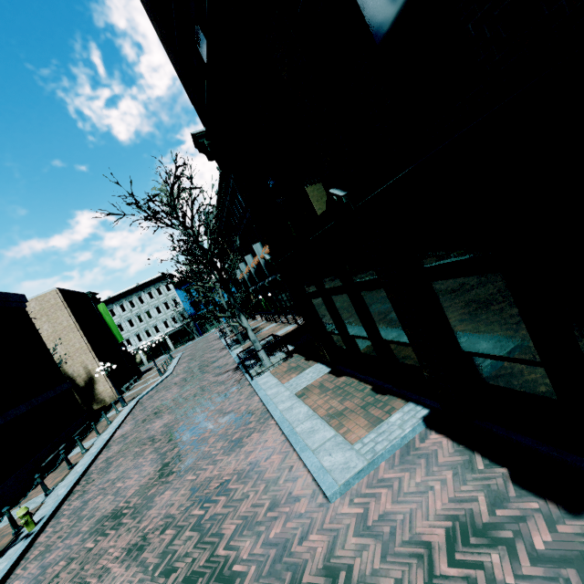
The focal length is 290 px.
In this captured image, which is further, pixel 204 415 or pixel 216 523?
pixel 204 415

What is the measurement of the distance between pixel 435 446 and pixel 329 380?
426cm

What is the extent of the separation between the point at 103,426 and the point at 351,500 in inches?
771

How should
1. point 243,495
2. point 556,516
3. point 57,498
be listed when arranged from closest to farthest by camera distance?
point 556,516 → point 243,495 → point 57,498

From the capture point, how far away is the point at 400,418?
5.59m

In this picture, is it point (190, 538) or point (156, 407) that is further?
point (156, 407)

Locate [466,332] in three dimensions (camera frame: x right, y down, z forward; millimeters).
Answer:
(2462, 572, 4113)

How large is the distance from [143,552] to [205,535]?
59.0 inches

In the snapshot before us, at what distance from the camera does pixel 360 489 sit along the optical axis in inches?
183

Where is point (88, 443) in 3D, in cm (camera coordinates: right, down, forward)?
(-1120, 829, 1603)

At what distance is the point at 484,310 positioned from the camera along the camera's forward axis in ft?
12.1

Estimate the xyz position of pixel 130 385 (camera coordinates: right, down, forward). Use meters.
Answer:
(-16.90, 9.76, 30.47)

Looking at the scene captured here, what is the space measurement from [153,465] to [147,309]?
4877 centimetres

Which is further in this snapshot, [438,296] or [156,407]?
[156,407]

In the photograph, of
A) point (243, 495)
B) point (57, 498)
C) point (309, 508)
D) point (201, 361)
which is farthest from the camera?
point (201, 361)

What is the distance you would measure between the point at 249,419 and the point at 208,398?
5205mm

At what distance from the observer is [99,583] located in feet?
17.8

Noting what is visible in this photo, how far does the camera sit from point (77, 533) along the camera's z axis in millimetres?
7602

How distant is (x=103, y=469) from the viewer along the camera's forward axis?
1126cm

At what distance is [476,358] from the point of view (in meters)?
4.27

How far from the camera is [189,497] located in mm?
6703

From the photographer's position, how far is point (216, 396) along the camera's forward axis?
13.3 m

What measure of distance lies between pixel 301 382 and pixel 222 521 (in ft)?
15.3
